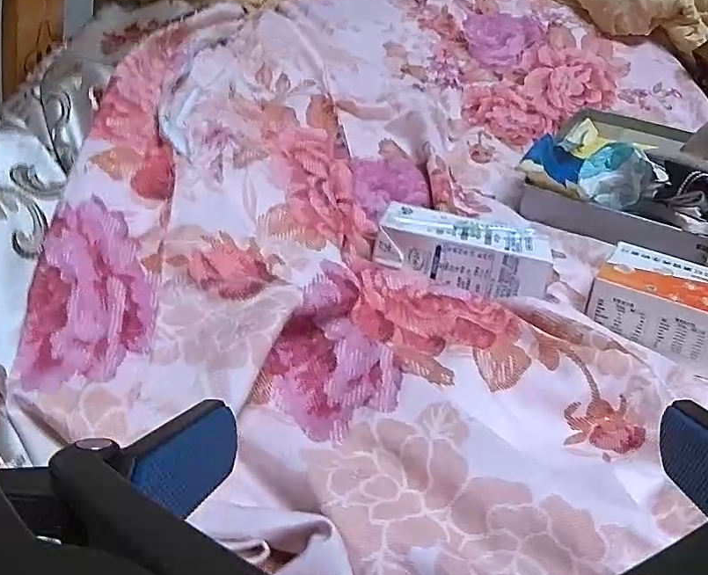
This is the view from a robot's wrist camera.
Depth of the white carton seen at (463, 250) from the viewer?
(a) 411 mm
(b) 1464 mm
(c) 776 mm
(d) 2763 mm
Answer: a
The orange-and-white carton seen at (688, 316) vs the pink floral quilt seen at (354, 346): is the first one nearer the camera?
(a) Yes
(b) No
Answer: b
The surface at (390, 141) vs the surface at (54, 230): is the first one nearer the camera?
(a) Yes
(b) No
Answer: b
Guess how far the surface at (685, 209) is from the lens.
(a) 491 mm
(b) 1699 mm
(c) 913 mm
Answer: a
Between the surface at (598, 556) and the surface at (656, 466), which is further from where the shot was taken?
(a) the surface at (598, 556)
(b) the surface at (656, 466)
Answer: b
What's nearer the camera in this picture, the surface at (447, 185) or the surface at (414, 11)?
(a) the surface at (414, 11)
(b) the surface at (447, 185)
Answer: b
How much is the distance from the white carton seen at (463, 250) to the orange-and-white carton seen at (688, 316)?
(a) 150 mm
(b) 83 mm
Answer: a
